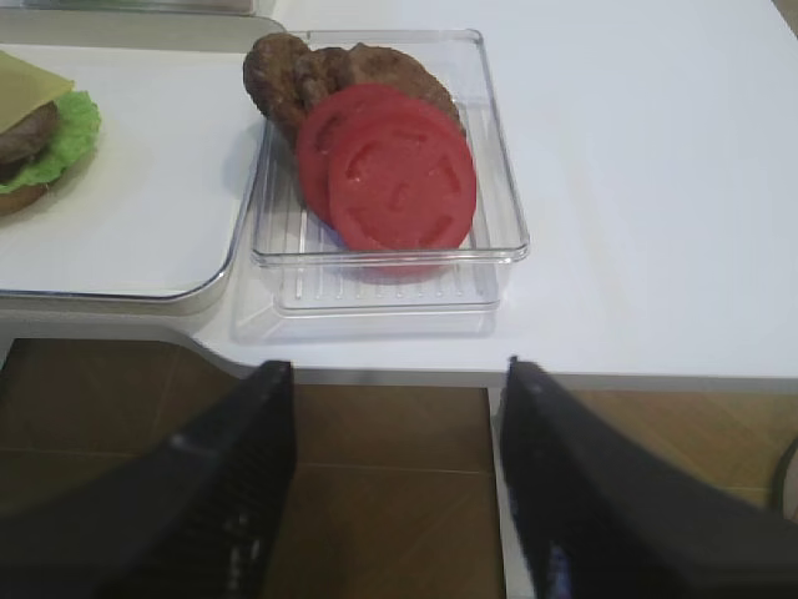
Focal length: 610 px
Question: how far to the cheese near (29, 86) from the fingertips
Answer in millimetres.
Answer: Approximately 341 mm

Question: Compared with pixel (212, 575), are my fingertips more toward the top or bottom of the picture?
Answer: Top

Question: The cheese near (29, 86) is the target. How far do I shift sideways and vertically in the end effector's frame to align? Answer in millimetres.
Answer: 212 mm left; 42 mm up

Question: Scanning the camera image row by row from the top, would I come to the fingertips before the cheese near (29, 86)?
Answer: No

